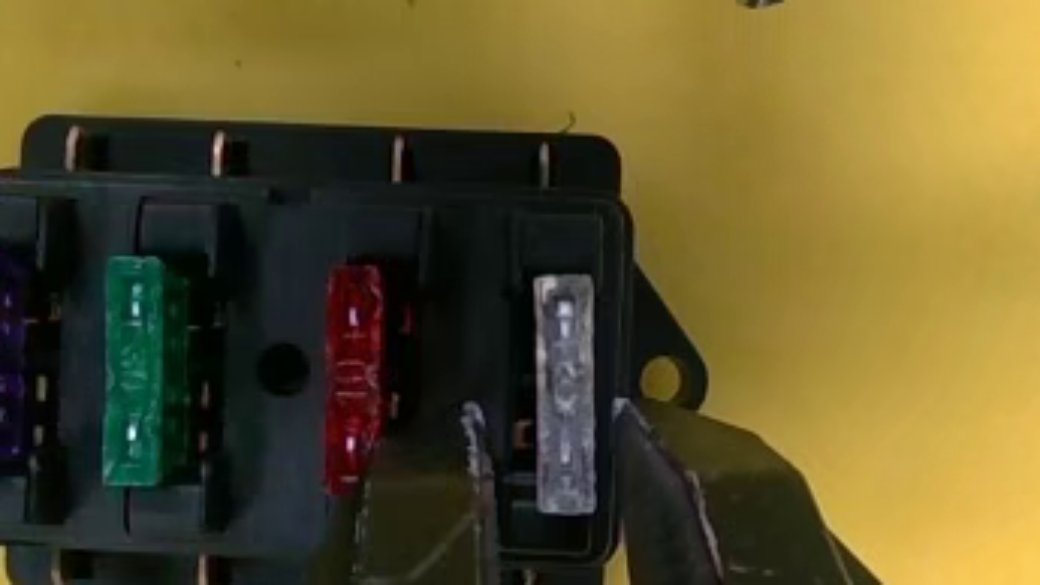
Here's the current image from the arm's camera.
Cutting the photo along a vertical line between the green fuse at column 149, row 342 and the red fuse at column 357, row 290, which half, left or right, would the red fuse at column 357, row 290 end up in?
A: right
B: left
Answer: A
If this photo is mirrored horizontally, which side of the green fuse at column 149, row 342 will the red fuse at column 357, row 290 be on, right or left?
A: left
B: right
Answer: A
